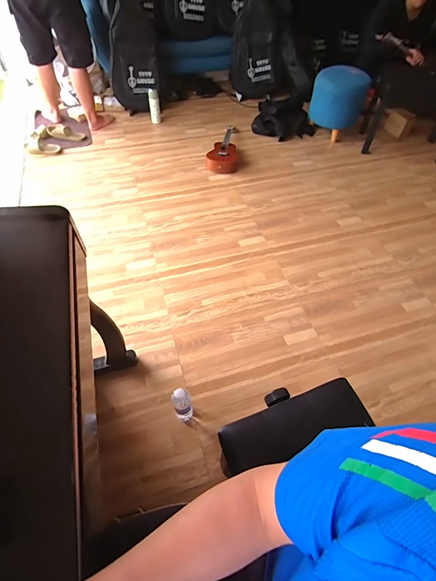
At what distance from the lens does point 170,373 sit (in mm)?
1273

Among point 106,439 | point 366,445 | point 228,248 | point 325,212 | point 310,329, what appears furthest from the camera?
point 325,212

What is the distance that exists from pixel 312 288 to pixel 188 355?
0.675m

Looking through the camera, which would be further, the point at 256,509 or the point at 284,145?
the point at 284,145

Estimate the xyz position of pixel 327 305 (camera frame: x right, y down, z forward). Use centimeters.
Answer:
(50.4, 6.9, 145.5)

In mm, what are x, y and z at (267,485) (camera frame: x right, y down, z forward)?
(59, 233, 379)

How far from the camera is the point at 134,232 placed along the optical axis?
1737mm

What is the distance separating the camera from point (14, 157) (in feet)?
6.833

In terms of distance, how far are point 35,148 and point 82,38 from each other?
741 mm

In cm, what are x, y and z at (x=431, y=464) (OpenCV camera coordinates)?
(13.8, 11.3, 20.6)

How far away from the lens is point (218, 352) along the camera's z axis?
1.319 m

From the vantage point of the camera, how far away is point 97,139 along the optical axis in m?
2.273

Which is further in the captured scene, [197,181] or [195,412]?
[197,181]

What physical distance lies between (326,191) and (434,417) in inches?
52.30

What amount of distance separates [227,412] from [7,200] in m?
1.741

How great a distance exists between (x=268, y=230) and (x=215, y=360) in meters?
0.795

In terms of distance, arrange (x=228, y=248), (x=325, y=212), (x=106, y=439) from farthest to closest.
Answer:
(x=325, y=212) > (x=228, y=248) > (x=106, y=439)

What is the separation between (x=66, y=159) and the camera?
2.122 m

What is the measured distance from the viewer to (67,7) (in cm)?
181.8

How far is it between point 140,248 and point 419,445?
1.590 meters

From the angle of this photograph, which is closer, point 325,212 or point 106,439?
point 106,439

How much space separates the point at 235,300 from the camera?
1492 millimetres

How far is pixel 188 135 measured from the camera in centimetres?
229.1
